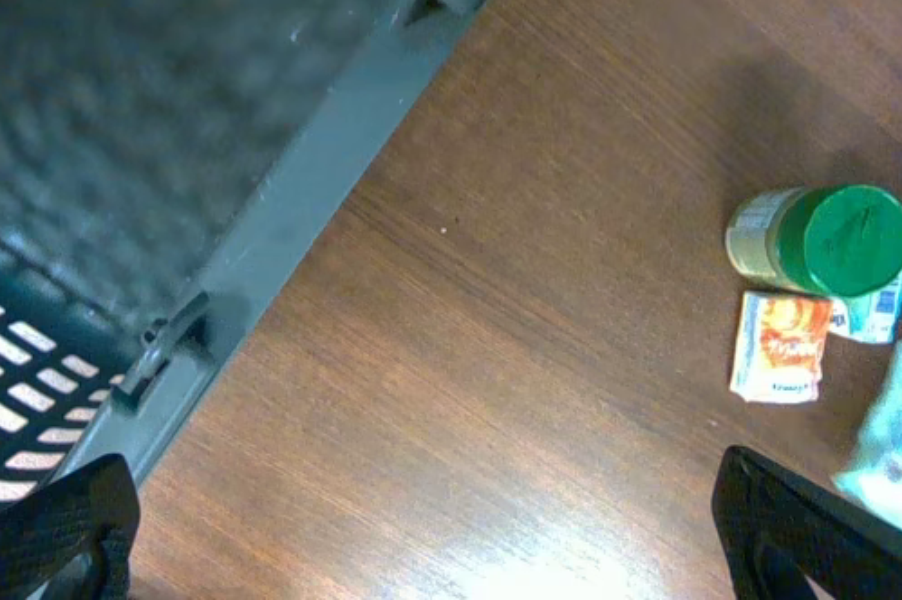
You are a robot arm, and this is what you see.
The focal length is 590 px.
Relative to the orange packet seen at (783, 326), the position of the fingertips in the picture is lower.
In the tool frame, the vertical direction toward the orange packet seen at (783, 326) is down.
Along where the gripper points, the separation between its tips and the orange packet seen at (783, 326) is 28cm.
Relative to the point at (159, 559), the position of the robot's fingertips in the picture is higher.
